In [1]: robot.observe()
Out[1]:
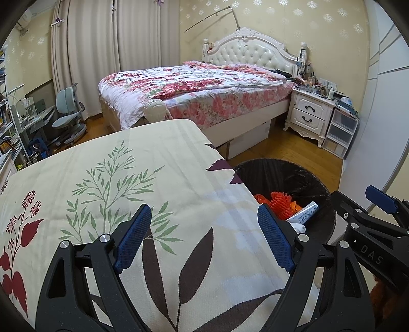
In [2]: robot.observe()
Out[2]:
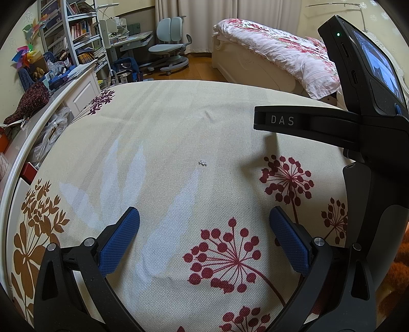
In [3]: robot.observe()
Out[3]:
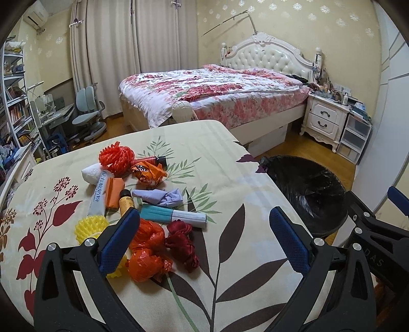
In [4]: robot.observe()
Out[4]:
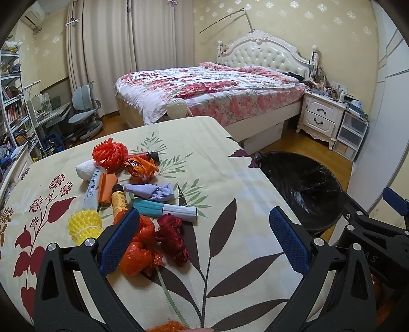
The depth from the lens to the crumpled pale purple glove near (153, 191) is 212 mm.
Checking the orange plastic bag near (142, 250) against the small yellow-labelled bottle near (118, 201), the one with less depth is the orange plastic bag.
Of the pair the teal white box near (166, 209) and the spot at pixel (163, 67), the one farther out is the spot at pixel (163, 67).
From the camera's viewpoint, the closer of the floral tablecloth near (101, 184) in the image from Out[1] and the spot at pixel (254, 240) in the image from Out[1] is the spot at pixel (254, 240) in the image from Out[1].
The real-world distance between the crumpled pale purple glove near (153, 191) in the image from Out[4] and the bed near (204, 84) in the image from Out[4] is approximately 797 mm.
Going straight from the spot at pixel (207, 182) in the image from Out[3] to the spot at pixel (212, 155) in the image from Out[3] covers 81 mm.
